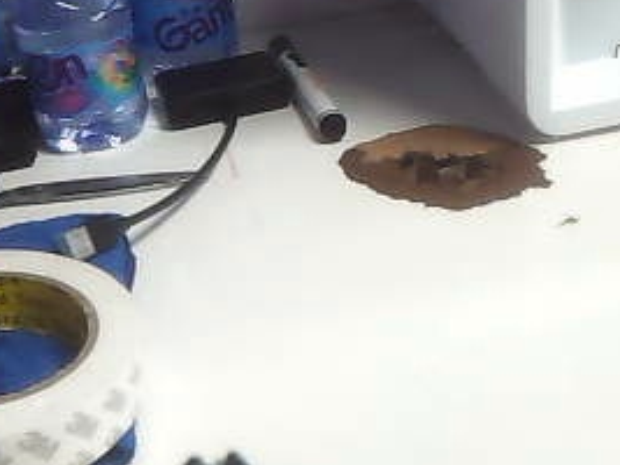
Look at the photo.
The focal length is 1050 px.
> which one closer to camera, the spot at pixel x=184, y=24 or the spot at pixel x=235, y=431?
the spot at pixel x=235, y=431
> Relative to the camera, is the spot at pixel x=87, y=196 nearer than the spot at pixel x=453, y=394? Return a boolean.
false
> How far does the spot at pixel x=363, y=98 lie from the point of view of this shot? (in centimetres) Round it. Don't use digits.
sixty-one centimetres
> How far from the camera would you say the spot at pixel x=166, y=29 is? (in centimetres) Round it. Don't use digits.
sixty-six centimetres
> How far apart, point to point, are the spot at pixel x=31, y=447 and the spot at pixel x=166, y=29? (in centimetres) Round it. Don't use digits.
thirty-eight centimetres
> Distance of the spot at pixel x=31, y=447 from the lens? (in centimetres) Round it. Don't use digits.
thirty-three centimetres
